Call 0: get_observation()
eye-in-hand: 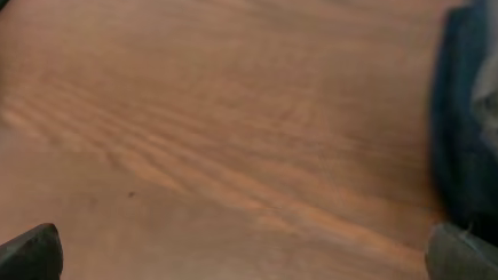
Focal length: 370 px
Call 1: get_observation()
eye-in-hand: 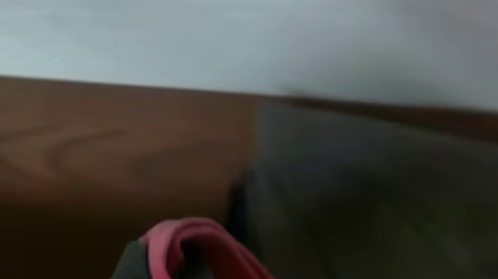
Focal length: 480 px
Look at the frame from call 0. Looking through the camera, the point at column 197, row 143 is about 0.346 meters away.
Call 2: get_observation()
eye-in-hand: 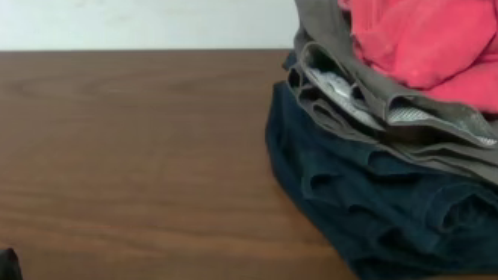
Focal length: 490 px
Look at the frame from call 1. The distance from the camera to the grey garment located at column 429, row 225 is 0.385 meters.
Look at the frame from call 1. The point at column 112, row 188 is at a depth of 0.508 meters.
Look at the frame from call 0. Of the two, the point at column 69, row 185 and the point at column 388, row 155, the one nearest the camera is the point at column 388, row 155.
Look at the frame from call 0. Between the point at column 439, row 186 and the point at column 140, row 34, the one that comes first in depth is the point at column 439, row 186.
